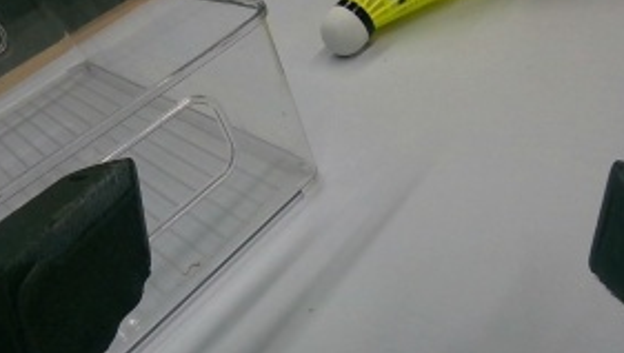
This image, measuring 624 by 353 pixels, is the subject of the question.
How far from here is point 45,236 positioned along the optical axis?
68 mm

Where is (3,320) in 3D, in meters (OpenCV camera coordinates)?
(-0.039, 0.018, 0.061)

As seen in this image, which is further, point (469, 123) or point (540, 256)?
point (469, 123)

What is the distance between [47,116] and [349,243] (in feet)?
0.793

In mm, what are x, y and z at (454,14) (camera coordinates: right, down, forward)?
(84, -95, 285)

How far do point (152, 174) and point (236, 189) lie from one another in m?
0.078

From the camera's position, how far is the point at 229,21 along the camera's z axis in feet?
0.586

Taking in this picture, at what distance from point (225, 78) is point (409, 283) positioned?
0.090m

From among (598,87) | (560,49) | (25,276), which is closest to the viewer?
(25,276)

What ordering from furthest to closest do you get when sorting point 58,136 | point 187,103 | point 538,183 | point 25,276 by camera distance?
point 58,136, point 538,183, point 187,103, point 25,276

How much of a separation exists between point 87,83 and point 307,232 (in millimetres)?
230

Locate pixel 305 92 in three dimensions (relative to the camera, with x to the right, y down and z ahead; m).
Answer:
(-0.003, -0.046, 0.266)

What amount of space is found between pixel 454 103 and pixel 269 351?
0.460 ft

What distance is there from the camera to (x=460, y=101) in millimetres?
225

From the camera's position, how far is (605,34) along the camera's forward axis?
0.232 metres

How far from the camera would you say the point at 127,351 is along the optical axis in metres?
0.170

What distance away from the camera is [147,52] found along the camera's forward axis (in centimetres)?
26.3

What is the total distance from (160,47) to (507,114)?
16.8cm

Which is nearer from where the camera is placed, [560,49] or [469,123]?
[469,123]

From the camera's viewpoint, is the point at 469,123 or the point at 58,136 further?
the point at 58,136

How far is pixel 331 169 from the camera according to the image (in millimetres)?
214

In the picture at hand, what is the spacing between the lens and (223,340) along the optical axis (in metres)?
0.166

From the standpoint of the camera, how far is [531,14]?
0.263 m
